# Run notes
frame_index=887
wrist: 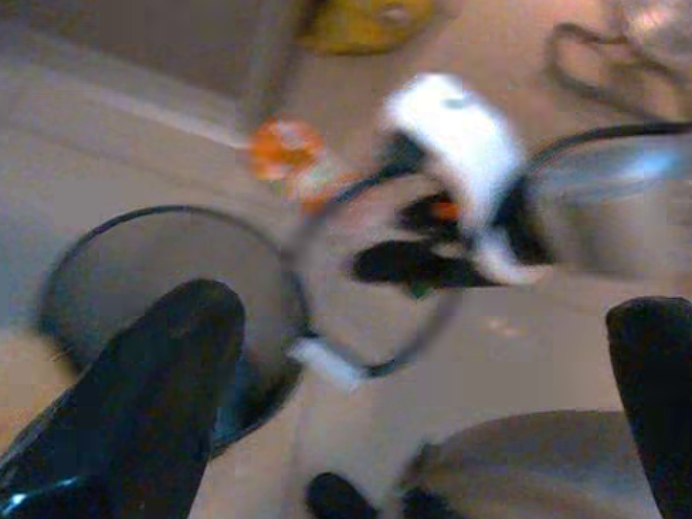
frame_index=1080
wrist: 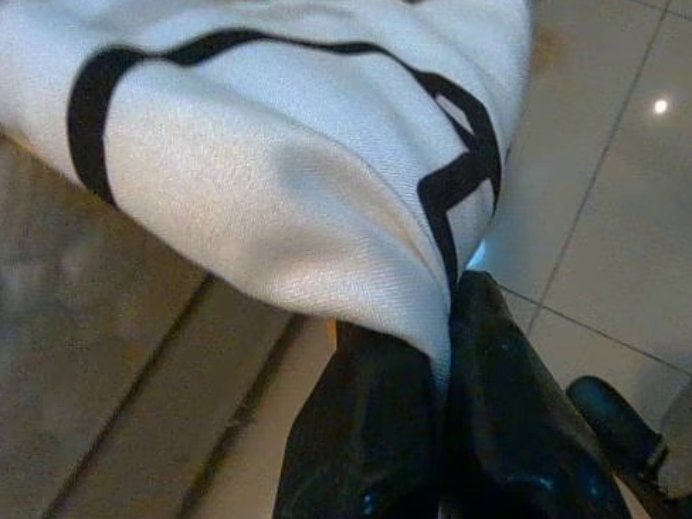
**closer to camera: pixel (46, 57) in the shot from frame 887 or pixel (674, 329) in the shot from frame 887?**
pixel (674, 329) in the shot from frame 887

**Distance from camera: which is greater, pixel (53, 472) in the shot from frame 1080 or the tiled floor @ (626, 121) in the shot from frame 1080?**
the tiled floor @ (626, 121) in the shot from frame 1080

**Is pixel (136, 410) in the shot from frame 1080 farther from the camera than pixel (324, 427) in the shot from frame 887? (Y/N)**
N

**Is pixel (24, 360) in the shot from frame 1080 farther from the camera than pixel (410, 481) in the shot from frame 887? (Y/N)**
N

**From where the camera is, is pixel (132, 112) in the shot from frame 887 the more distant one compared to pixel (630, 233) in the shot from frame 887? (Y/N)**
Y

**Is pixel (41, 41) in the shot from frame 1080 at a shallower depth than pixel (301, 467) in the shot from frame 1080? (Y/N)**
N

